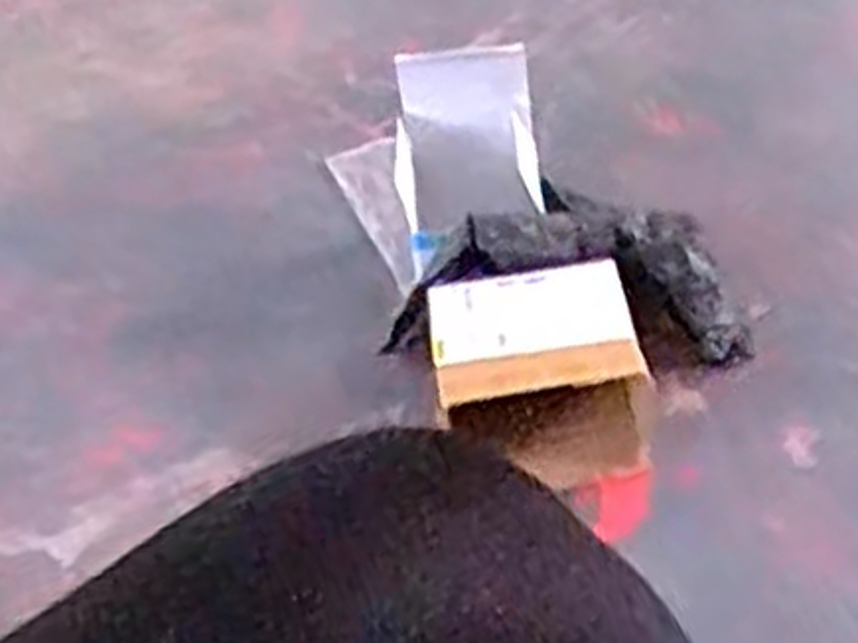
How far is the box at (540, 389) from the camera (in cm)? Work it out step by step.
Endpoints: (559, 266), (557, 491)
Real size ≈ 15.0 cm
Size in pixels = sqrt((559 - 557)^2 + (491 - 266)^2) = 225 px
Focal length ≈ 1410 px
Depth = focal length * real size / size in pixels = 1410 * 15.0 / 225 = 94.0 cm
